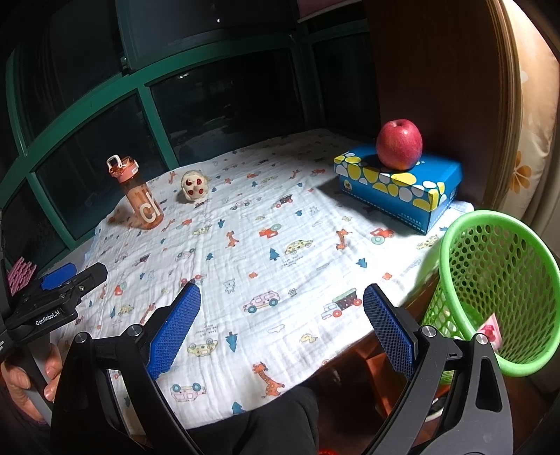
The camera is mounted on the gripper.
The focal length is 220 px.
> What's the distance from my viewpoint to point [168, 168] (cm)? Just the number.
70.0
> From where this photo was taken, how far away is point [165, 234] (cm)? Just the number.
49.9
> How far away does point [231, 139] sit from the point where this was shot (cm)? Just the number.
77.6
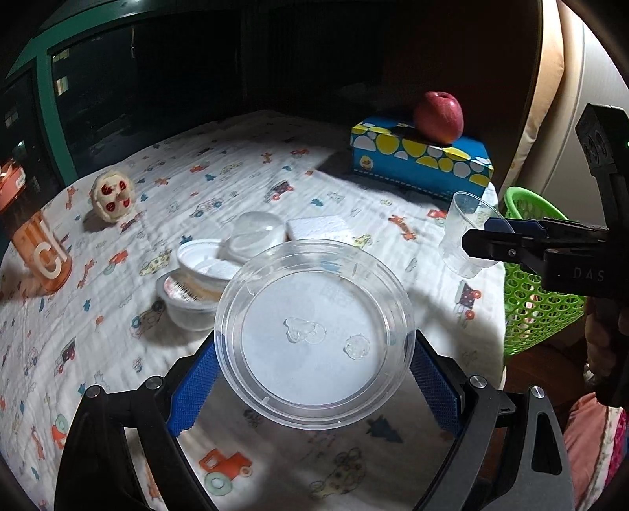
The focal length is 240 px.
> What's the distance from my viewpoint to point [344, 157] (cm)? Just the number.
42.8
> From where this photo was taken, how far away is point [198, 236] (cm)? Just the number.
27.6
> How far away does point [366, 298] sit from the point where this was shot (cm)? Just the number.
12.4
